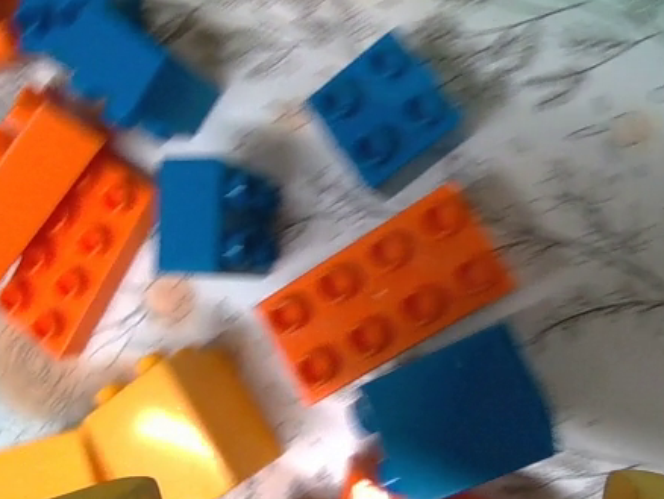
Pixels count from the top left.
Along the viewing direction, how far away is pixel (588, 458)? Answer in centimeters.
15.0 centimeters
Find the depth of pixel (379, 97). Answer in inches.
6.1 inches
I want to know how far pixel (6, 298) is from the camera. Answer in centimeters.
20.0 centimeters
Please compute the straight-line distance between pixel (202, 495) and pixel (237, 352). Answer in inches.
1.8 inches
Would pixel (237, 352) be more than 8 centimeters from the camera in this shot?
Yes
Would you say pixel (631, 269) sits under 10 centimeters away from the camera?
No
